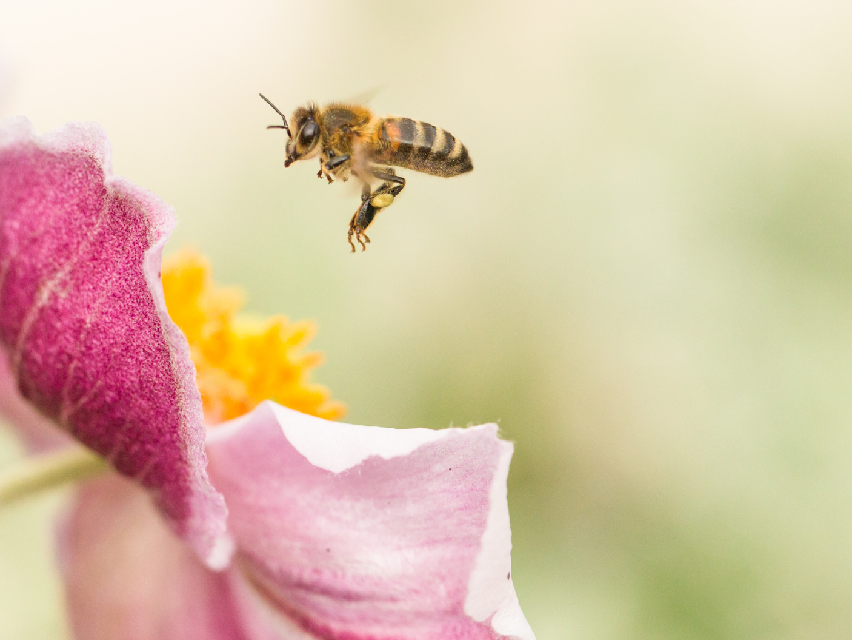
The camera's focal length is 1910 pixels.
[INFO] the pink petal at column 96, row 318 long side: 3 centimetres.
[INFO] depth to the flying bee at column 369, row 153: 13 centimetres.
